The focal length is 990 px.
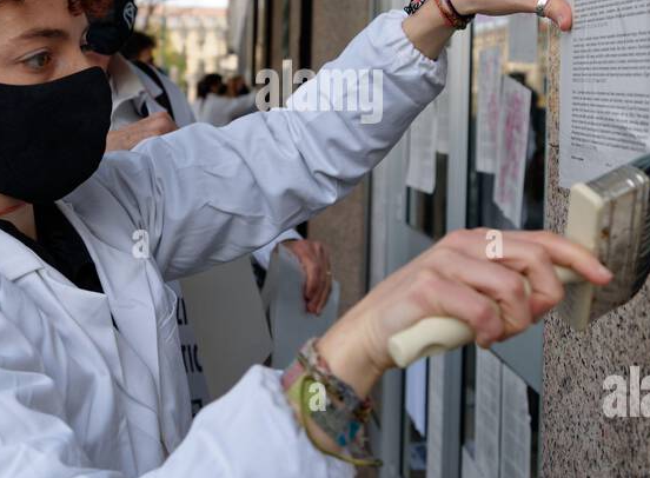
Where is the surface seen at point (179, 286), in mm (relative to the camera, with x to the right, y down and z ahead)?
(-418, 134, 2878)

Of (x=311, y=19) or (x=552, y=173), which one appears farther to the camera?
(x=311, y=19)

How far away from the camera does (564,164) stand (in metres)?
1.73

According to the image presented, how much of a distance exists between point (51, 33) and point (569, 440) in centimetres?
111

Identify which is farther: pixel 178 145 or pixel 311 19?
pixel 311 19

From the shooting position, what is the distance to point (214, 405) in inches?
43.8

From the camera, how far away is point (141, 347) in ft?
5.26

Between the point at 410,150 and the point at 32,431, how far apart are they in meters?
3.12

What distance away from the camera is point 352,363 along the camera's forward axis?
1.11 meters

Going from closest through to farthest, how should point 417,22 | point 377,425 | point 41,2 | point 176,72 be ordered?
point 41,2 < point 417,22 < point 377,425 < point 176,72

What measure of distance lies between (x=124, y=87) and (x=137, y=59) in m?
0.57

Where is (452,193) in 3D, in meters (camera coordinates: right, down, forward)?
(0.43, -0.15, 3.33)

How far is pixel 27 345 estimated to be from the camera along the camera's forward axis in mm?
1344

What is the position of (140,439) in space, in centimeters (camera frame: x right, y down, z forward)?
(-28, 30, 152)

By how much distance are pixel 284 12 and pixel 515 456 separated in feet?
18.4

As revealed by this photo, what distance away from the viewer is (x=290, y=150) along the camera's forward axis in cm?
207

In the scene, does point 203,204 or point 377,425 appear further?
point 377,425

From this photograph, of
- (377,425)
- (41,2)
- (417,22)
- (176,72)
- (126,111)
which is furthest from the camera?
(176,72)

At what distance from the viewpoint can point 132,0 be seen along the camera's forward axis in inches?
116

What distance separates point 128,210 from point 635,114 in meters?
0.95

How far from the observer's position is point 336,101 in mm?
2028

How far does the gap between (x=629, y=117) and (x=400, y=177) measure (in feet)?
9.44

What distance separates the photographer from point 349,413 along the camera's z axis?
1.11 m
